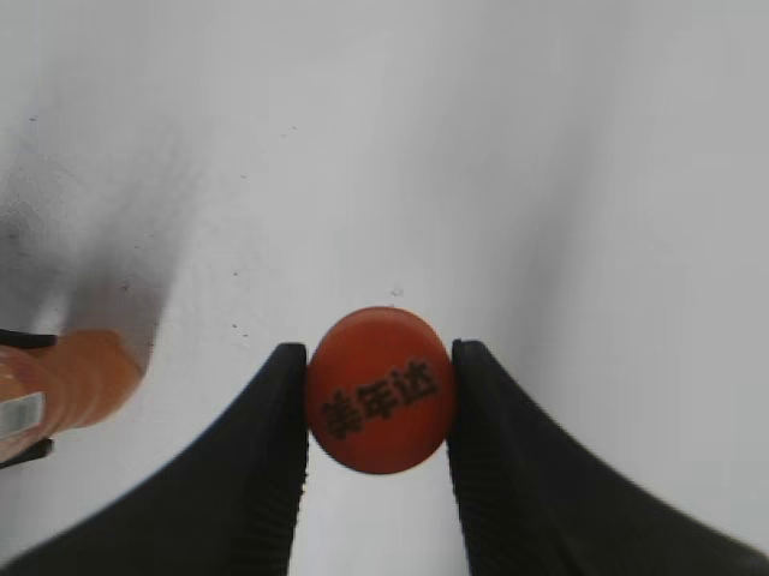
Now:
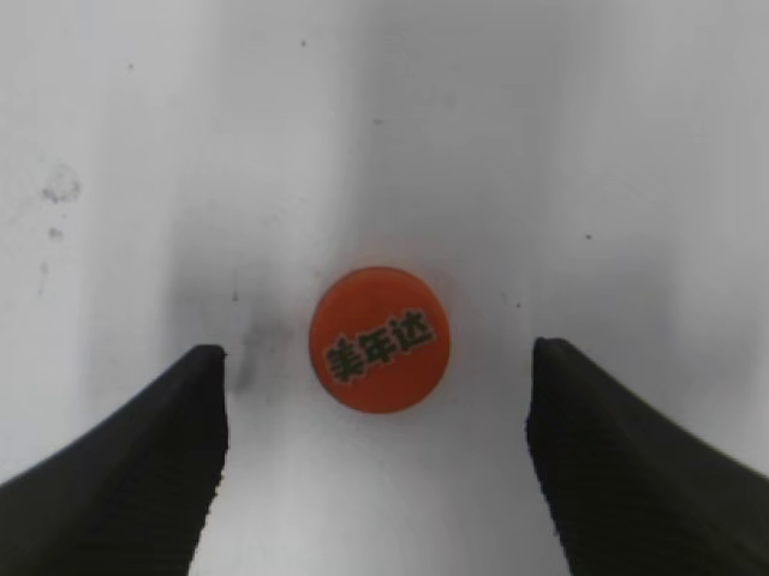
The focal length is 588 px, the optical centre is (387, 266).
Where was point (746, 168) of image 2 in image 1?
[607, 320]
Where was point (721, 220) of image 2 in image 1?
[598, 335]
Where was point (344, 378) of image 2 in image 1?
moved
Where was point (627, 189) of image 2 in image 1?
[570, 320]
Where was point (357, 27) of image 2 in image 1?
[496, 260]
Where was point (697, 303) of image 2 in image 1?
[588, 359]
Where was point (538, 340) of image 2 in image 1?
on the gripper
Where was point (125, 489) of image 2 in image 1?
on the gripper
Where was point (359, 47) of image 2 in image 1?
[496, 266]
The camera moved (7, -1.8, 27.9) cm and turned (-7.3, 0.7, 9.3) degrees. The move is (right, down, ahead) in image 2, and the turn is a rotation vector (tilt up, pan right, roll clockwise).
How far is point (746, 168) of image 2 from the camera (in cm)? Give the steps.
Match in image 1: (607, 320)
Lens distortion: small
With the camera's turn undone = (607, 320) rotated by (7.3, -0.7, -9.3) degrees = (599, 210)
Parallax in x = 599 − 746 = -147 px
Pixels from centre = 599 − 387 = 212 px
Depth = (focal length × move right − pixels from centre × move ahead) ÷ parallax = (588 × 7 − 212 × 27.9) ÷ (-147) = (4116 − 5914.8) ÷ (-147) = -1798.8 ÷ (-147) = 12.2 cm
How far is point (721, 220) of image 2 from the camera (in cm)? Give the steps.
Match in image 1: (598, 335)
Lens distortion: small
With the camera's turn undone = (598, 335) rotated by (7.3, -0.7, -9.3) degrees = (592, 226)
Parallax in x = 592 − 721 = -129 px
Pixels from centre = 592 − 387 = 205 px
Depth = (focal length × move right − pixels from centre × move ahead) ÷ parallax = (588 × 7 − 205 × 27.9) ÷ (-129) = (4116 − 5719.5) ÷ (-129) = -1603.5 ÷ (-129) = 12.4 cm
